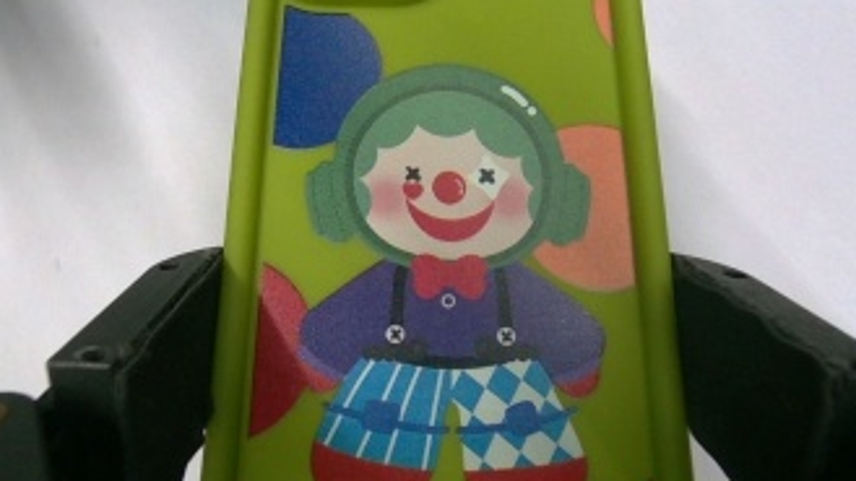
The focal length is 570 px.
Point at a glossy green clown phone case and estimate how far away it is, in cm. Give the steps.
Pixel: (448, 414)
Endpoints: (227, 239), (664, 239)
Size in the image = 664 - 227 = 437 px
Physical size ≈ 6.5 cm
Distance = focal length × physical size / size in the image = 570 × 6.5 / 437 = 8.5 cm
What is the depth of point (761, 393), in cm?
6.7
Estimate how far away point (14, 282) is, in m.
0.157
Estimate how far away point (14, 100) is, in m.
0.174
